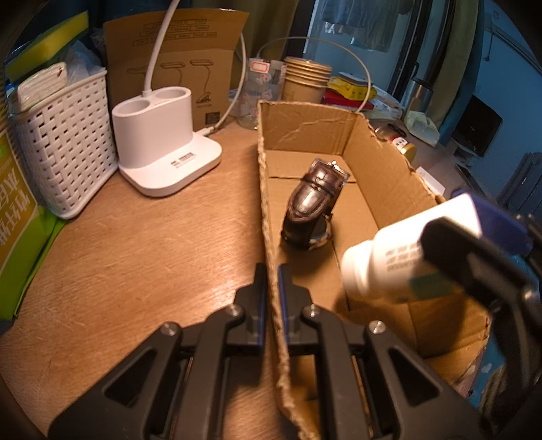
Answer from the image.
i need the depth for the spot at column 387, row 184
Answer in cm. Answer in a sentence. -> Its depth is about 17.2 cm.
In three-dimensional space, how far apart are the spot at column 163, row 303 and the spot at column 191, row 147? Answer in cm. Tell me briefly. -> Straight line: 16.6 cm.
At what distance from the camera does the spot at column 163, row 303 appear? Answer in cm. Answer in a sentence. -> The camera is 11.4 cm from the spot at column 163, row 303.
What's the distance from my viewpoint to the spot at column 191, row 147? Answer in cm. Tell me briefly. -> 21.0 cm from the camera.
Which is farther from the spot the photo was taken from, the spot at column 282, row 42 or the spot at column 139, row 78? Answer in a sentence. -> That's the spot at column 282, row 42.
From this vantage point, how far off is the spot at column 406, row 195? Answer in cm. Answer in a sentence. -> It's about 14.8 cm away.
